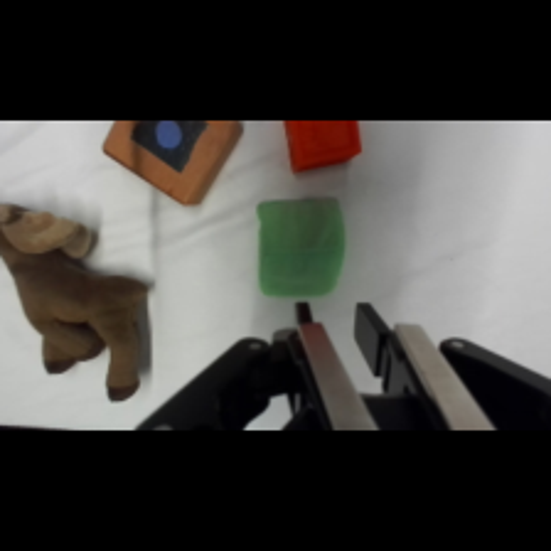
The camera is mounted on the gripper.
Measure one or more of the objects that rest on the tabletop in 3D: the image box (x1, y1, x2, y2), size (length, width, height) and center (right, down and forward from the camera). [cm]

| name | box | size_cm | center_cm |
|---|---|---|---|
| green block | [258, 199, 344, 298] | [9.4, 8.0, 4.4] | [2.5, -2.6, 29.8] |

